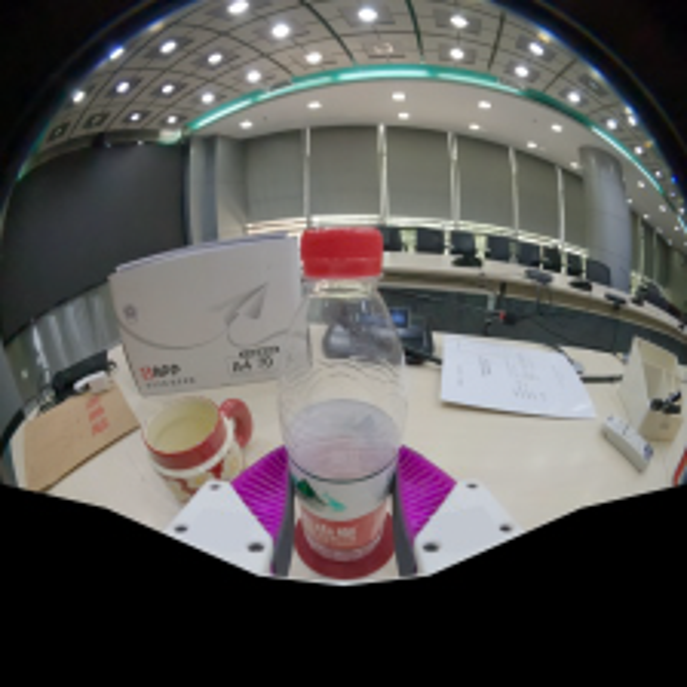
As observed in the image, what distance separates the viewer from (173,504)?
0.637 feet

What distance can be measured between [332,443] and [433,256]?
2203mm

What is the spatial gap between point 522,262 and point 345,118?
4123 mm

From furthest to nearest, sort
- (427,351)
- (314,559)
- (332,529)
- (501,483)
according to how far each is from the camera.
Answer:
1. (427,351)
2. (501,483)
3. (314,559)
4. (332,529)

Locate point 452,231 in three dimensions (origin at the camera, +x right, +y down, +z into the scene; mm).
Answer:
(1857, -1916, 4105)

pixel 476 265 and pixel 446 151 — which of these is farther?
pixel 446 151

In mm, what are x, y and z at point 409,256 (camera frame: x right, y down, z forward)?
(501, -671, 1978)

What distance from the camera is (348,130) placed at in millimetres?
3763

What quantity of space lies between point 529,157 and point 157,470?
6502 mm

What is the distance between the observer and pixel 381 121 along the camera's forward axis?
11.232ft

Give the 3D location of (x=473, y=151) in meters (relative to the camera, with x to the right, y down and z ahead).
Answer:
(2.474, -3.659, 3.682)

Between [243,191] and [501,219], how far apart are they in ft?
16.34

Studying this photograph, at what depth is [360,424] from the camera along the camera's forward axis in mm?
104

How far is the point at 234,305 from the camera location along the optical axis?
13.88 inches

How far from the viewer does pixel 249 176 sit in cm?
420.1

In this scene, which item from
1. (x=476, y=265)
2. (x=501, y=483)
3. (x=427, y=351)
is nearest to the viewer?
(x=501, y=483)

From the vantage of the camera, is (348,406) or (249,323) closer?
(348,406)

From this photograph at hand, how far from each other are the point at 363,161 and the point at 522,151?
3.47m

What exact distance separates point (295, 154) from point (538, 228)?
5.06m

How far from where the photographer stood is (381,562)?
158 millimetres

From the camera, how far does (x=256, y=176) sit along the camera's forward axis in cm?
419.9

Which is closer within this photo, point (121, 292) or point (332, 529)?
point (332, 529)

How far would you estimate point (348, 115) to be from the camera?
3157mm
